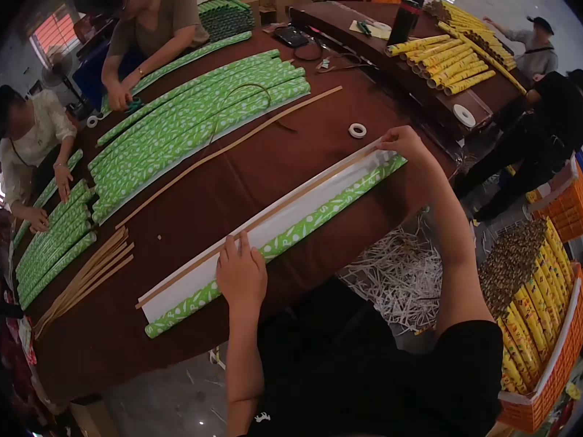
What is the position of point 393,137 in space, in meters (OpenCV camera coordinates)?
(0.220, -0.176, 0.426)

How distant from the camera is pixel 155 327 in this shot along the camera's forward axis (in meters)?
0.345

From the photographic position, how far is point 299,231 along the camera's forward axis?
0.411 m

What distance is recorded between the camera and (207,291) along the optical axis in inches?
14.57

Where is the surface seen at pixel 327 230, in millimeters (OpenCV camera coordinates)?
(68, 22, 420)

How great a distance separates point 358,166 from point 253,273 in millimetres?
315

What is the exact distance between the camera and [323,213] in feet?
1.375

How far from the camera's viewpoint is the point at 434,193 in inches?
13.87

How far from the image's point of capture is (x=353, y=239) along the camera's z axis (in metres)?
0.423

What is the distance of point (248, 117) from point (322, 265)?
1.307ft

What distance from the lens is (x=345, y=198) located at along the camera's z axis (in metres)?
0.429

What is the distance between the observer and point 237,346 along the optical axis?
0.319 meters

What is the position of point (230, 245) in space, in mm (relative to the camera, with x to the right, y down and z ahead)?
(-109, 49, 391)

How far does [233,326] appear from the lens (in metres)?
0.330
